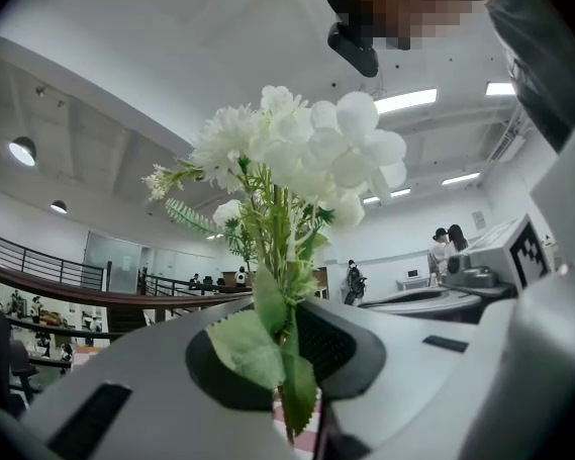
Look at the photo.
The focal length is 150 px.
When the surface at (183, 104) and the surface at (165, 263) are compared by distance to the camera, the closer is the surface at (183, 104).
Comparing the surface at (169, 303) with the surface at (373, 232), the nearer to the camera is the surface at (169, 303).
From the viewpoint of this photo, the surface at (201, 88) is 1.1 m away.
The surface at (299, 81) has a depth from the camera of 1.7 m.
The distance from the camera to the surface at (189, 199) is 4.2 m.
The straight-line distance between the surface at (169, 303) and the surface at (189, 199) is 4.4 m.
